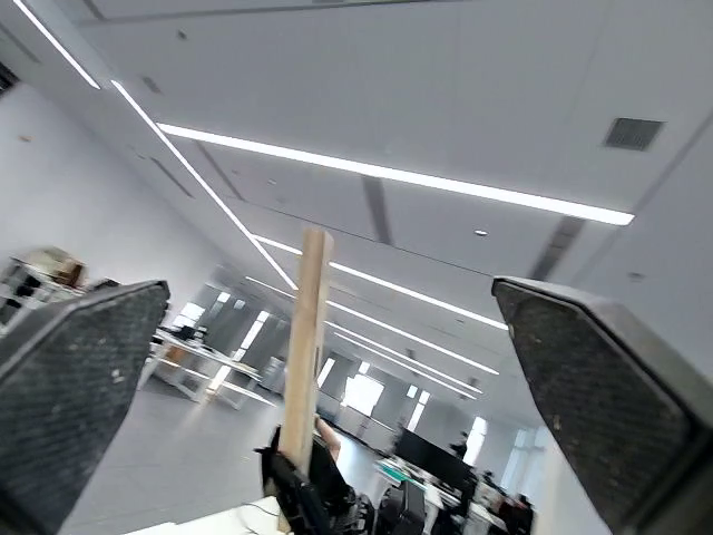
The spot at pixel (36, 371) sits 5.2 cm from the camera.
The estimated depth of the spot at pixel (60, 366) from the camera is 5.7 cm.
Seen from the camera, the spot at pixel (587, 337) lies at a depth of 6.0 cm.
The distance between the lens and the spot at pixel (77, 314) is 6.3 cm.
The spot at pixel (569, 434) is at a depth of 6.6 cm.
